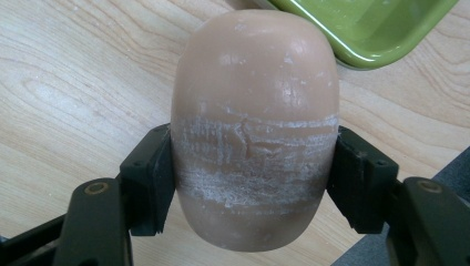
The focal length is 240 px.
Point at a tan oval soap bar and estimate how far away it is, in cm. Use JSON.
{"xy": [255, 109], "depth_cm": 6.7}
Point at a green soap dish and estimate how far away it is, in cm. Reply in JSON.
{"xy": [374, 30], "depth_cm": 12.3}
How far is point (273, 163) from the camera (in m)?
0.072
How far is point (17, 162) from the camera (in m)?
0.156
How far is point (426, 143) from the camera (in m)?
0.156
